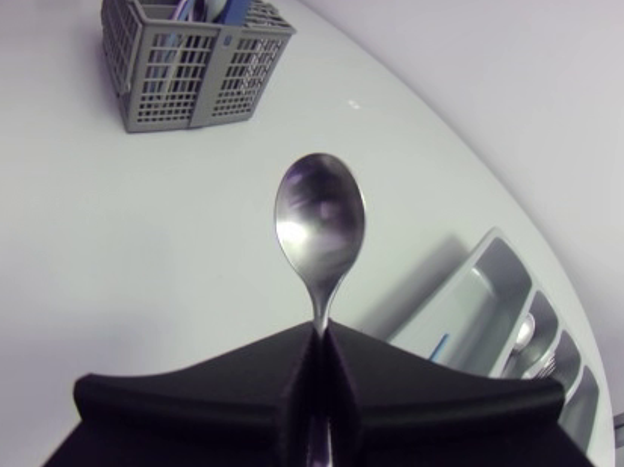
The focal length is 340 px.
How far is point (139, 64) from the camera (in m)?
0.221
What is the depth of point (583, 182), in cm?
54.1
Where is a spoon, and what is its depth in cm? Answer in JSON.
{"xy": [319, 204], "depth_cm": 10.0}
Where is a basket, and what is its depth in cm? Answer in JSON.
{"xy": [192, 68], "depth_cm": 25.5}
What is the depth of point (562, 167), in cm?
56.3
